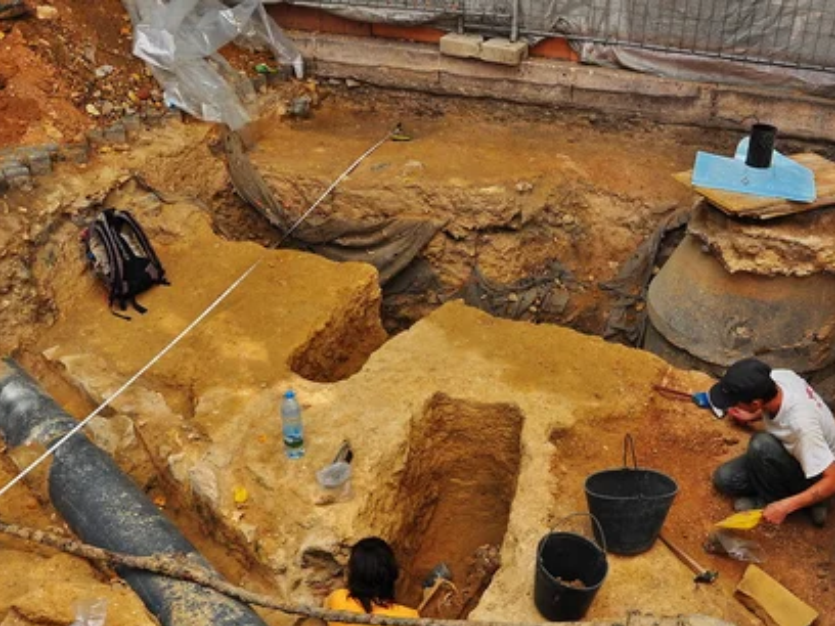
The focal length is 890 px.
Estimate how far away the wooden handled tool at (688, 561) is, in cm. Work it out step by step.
Edge pixels: (658, 538), (716, 580)
Physical size parallel to the image plane ≈ 37.5 cm
Size in the image = √((716 − 658)² + (580 − 538)²) = 72 px
Depth = focal length × physical size / size in the image = 890 × 37.5 / 72 = 463.5 cm
